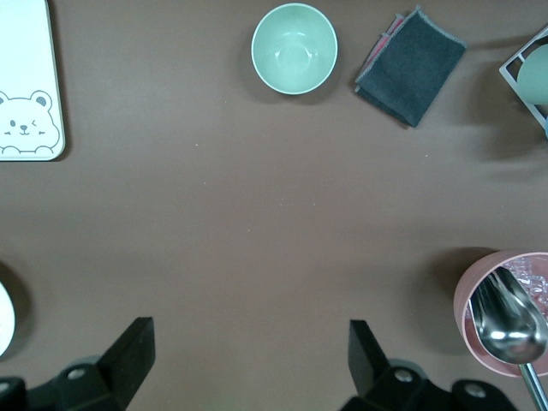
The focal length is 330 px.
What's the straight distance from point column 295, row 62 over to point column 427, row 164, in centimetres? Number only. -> 26.2
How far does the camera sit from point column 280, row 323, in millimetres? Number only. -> 585
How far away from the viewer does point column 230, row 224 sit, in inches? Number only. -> 21.9
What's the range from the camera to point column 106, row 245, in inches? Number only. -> 22.5
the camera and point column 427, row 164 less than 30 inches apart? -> yes
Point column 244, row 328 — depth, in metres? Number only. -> 0.589
